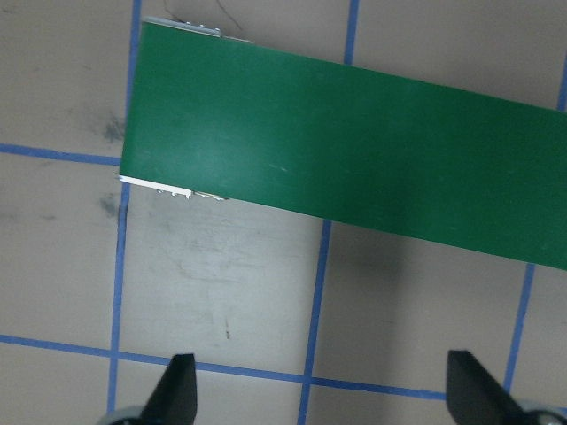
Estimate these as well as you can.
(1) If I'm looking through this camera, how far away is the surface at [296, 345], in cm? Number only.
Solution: 50.2
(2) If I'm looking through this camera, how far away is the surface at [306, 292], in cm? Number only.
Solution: 49.4
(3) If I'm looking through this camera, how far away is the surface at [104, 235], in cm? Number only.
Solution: 49.6
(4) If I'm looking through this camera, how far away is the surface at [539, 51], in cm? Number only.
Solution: 45.4
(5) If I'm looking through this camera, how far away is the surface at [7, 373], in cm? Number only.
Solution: 52.0
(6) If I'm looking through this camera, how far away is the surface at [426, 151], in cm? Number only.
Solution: 40.2
